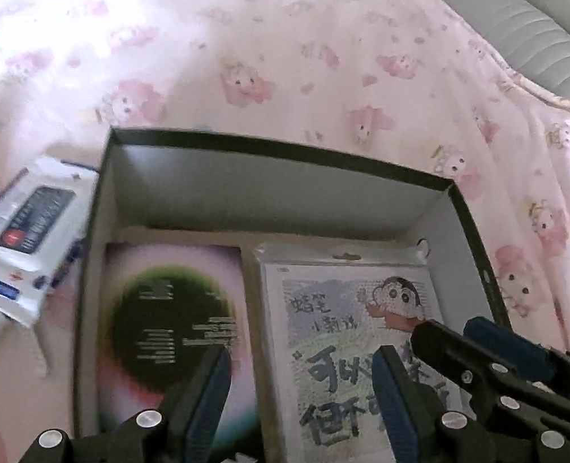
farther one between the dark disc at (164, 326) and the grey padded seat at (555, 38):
the grey padded seat
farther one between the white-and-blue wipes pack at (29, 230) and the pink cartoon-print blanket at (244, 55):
the pink cartoon-print blanket
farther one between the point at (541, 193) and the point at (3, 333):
the point at (541, 193)
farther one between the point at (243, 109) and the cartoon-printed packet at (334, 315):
the point at (243, 109)
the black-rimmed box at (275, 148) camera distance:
25 cm
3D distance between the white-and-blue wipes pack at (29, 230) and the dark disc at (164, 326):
13 cm
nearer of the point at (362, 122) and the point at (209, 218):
the point at (209, 218)
